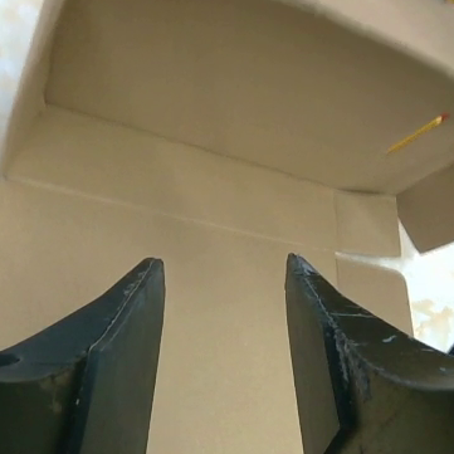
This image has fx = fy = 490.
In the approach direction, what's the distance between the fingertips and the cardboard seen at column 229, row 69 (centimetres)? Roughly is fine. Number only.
16
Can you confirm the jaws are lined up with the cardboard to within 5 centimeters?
yes
